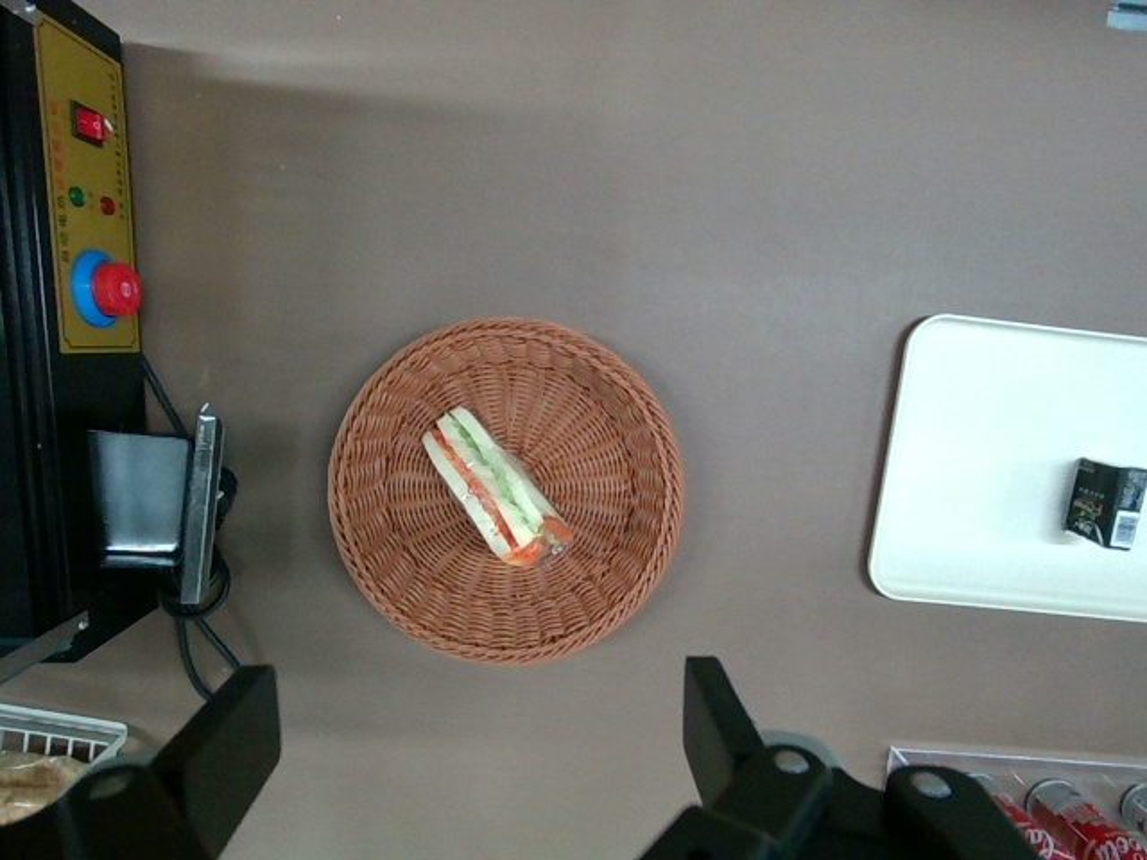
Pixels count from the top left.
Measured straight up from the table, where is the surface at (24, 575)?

0.145 metres

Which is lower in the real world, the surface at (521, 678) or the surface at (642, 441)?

The surface at (521, 678)

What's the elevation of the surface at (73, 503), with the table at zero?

0.101 metres

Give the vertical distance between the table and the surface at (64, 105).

0.093 metres

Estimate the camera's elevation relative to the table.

0.621 metres

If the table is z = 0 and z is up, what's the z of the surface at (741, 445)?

0.000 metres

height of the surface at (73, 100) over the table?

0.083 metres

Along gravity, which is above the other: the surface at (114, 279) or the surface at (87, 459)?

The surface at (87, 459)

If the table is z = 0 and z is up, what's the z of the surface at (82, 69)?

0.070 metres

